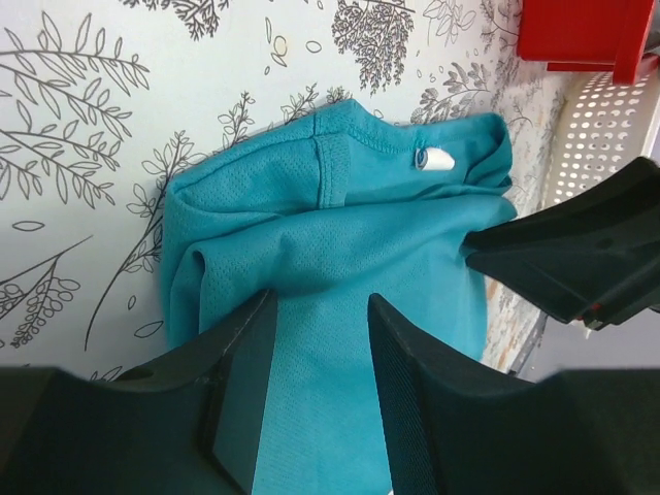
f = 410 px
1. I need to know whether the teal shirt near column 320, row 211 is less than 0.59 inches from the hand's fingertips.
nope
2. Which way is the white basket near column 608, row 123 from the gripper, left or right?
right
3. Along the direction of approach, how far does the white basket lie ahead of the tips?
11.4 inches
